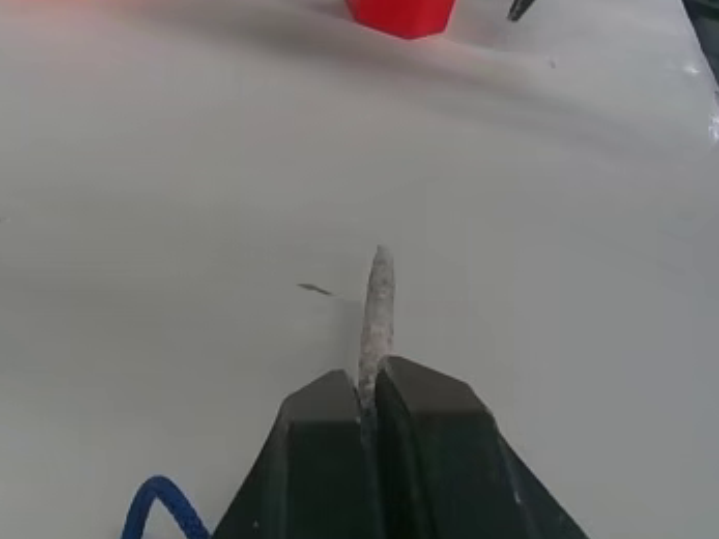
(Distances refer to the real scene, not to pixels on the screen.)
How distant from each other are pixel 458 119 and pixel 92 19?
96 millimetres

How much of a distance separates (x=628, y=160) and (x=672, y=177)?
0.037ft

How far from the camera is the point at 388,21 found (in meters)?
0.234

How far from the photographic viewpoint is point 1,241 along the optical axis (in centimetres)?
14.0

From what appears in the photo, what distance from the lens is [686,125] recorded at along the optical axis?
0.232m

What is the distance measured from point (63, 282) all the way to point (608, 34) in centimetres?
20.3

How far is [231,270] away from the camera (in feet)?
0.483

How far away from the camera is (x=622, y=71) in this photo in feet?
0.824

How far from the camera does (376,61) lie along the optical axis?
0.223 metres

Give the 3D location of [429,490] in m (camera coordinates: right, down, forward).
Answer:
(0.006, 0.019, 0.069)

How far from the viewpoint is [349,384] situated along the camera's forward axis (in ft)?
0.289

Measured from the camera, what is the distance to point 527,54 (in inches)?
9.71

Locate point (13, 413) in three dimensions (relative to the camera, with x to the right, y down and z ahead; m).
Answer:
(-0.050, 0.021, 0.114)

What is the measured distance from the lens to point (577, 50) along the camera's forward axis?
25.5 cm

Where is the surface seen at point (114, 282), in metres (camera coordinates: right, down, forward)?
(-0.042, 0.002, 0.138)

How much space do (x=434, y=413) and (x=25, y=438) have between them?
64mm

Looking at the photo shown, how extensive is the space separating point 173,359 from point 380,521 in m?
0.070
